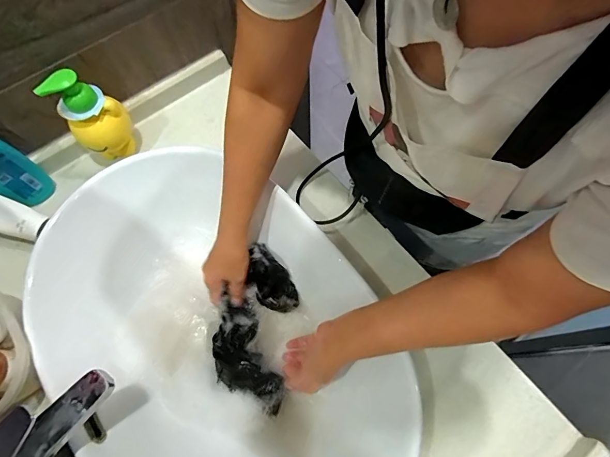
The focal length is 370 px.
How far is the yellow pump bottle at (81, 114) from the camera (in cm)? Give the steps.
Edges: (54, 71), (130, 155)
Physical size ≈ 17.1 cm
Size in pixels = √((130 - 54)² + (155 - 71)²) = 113 px
Distance = focal length × physical size / size in pixels = 370 × 17.1 / 113 = 56.0 cm
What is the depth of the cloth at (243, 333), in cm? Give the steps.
Edges: (264, 244), (240, 391)
Physical size ≈ 22.3 cm
Size in pixels = √((264 - 240)² + (391 - 244)²) = 149 px
Distance = focal length × physical size / size in pixels = 370 × 22.3 / 149 = 55.4 cm
